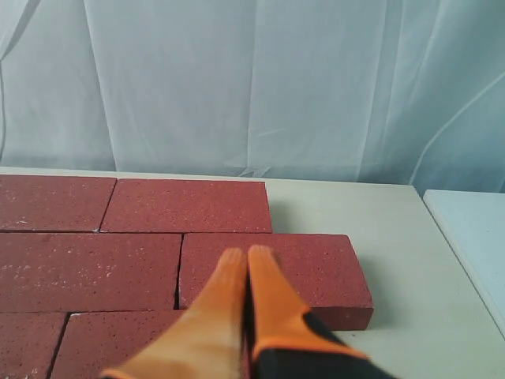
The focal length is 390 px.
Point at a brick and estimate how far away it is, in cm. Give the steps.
Position in the image: (163, 205)
Opposite edges: (110, 205), (268, 207)
Size in pixels = sqrt((268 - 110)**2 + (207 - 205)**2) = 158 px
Actual size ~ 23.5 cm
Distance = focal length * actual size / size in pixels = 390 * 23.5 / 158 = 58.0 cm
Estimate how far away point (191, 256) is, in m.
0.510
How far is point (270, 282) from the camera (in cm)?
9.3
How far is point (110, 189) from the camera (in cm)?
60.3
